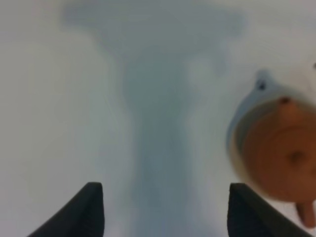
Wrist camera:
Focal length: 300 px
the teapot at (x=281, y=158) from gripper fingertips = 15.8 centimeters
